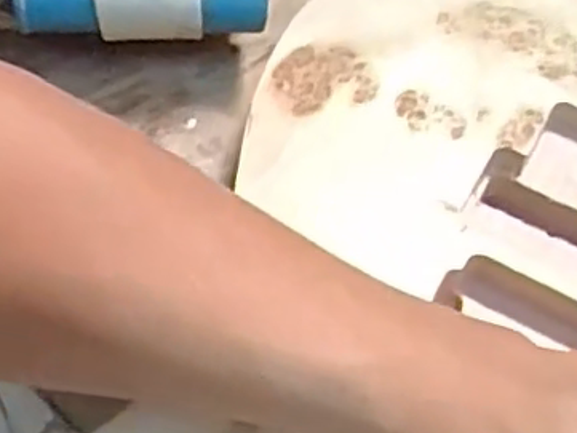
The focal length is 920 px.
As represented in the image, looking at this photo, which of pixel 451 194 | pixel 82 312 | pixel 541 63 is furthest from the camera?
pixel 541 63

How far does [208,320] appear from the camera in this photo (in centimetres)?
23.2

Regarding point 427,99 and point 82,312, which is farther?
point 427,99

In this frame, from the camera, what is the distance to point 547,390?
10.16 inches

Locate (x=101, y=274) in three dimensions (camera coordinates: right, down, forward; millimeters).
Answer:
(-45, 14, 225)

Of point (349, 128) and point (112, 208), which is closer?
point (112, 208)

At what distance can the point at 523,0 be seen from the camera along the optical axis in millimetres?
405

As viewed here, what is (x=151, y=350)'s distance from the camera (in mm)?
236

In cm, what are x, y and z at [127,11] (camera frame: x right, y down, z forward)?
(-6.7, -8.5, 37.7)

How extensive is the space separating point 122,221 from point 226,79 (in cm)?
22.4

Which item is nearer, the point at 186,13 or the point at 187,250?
the point at 187,250

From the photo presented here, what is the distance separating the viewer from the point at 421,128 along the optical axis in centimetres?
36.2

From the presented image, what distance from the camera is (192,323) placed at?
0.232 m

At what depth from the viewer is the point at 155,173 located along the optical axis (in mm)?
243

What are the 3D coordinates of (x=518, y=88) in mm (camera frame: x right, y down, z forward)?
(94, -52, 371)

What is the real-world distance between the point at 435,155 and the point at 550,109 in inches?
2.18

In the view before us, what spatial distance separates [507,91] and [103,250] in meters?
0.206

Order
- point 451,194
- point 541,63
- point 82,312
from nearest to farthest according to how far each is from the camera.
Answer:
point 82,312 → point 451,194 → point 541,63

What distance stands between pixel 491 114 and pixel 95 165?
18.5 cm

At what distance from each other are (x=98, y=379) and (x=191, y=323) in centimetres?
4.0

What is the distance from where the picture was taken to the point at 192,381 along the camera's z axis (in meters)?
0.245

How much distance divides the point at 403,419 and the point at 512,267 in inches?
4.38

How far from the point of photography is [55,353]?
0.244 m
